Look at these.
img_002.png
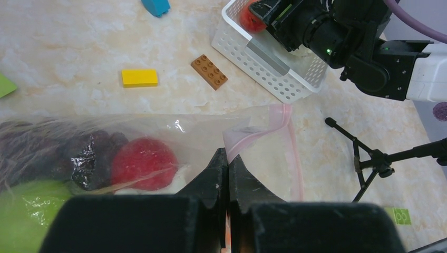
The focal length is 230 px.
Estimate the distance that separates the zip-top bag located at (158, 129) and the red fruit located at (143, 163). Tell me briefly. Approximately 0.072 meters.
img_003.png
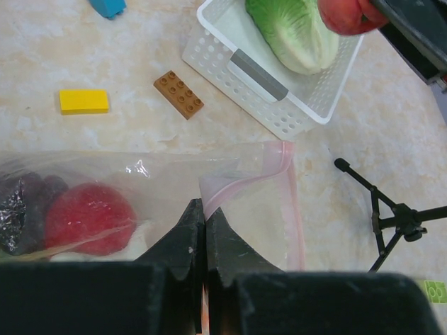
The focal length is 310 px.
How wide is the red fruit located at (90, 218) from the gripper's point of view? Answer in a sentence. That'd be about 0.078 meters.
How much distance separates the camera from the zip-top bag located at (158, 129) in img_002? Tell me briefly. 0.331 meters or so.
